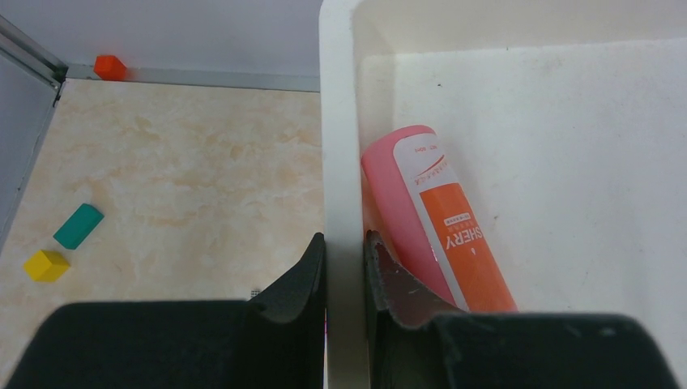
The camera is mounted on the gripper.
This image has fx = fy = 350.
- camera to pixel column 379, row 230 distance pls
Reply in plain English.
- Maybe 6.2 inches.
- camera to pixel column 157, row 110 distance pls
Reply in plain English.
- Maybe 18.0 inches.
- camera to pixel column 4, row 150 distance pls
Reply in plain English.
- Maybe 17.9 inches.
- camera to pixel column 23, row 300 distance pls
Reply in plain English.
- Maybe 15.6 inches.
